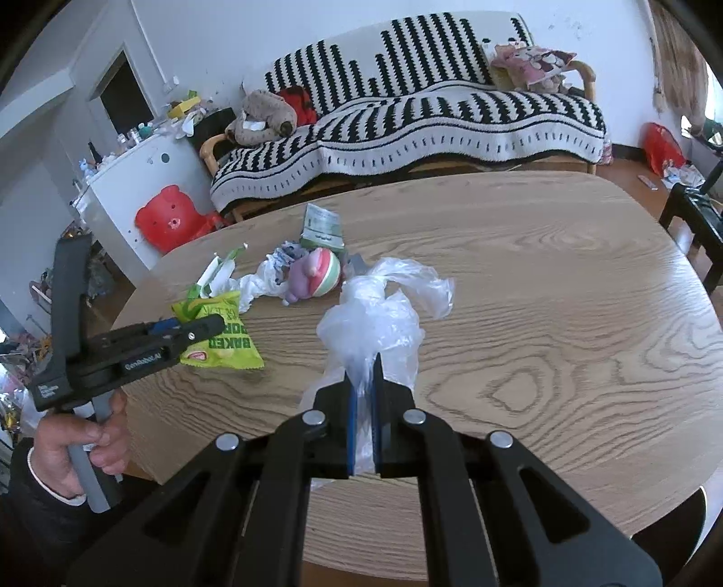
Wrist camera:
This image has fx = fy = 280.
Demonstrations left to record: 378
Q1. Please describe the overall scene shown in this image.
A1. The image shows a room with a wood-grain table in front, on which lie a bright green packet, a clear plastic bag and several other small items. Behind the table is a covered seat with soft toys on it, and a white cabinet with assorted items on top stands to the left. A black gripper is visible in the foreground, and a person's hand holds a grey handle at the left.

Q2. Estimate depth: the spot at pixel (541,115).
A2. 616 millimeters

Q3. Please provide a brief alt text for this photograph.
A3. A hand-held gripper reaches over a wooden table with a few items on it in a living room.

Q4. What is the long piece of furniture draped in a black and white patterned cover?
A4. It is a sofa.

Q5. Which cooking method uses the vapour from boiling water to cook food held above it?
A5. Steaming

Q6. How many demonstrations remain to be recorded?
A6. There are 378 demonstrations left to record.

